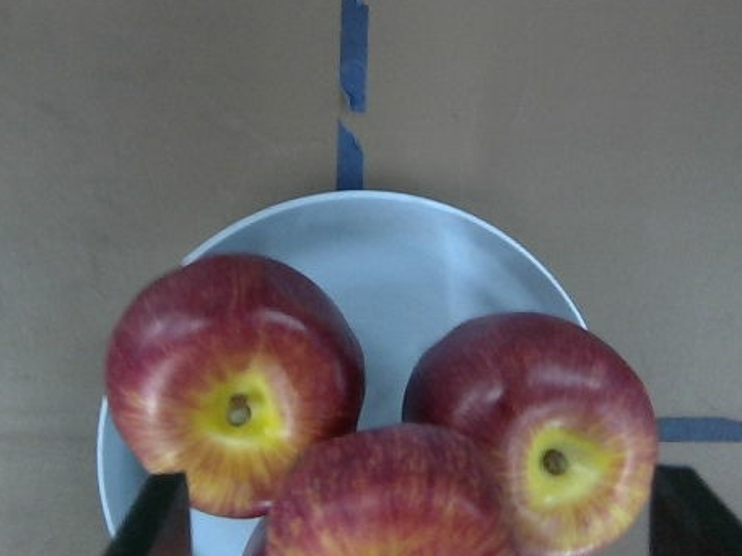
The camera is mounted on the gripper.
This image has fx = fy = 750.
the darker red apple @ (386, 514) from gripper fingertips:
8 mm
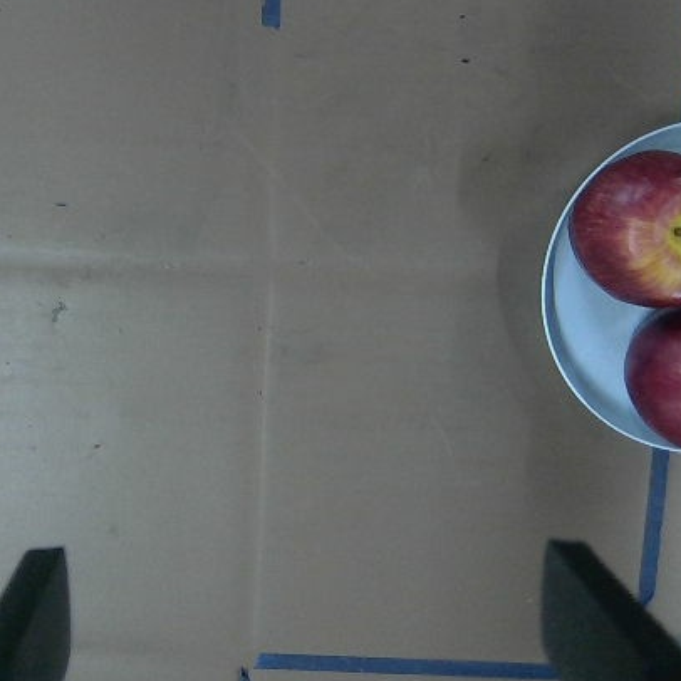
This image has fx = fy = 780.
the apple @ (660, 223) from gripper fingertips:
288 mm
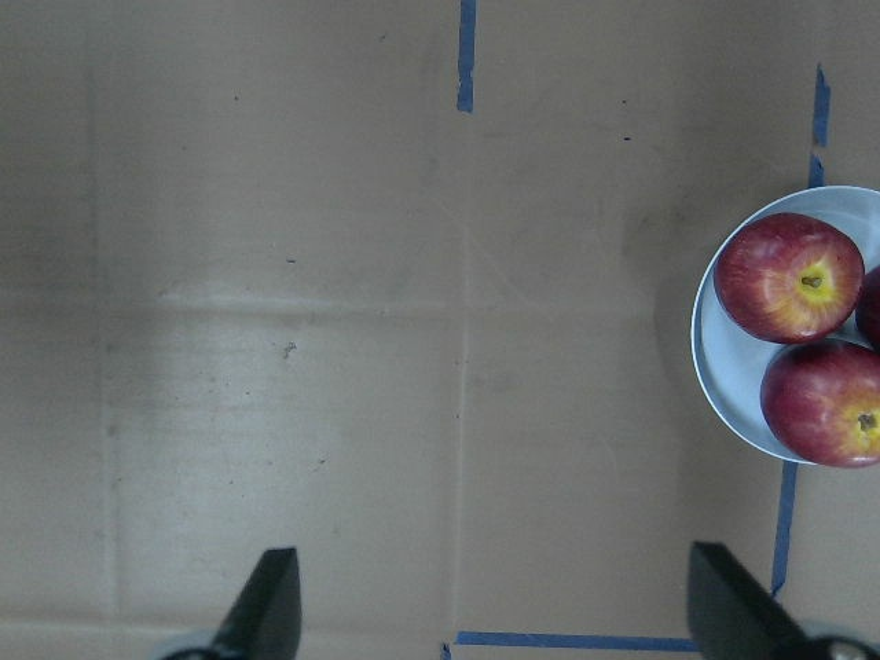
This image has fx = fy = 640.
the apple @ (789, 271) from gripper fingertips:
284 mm
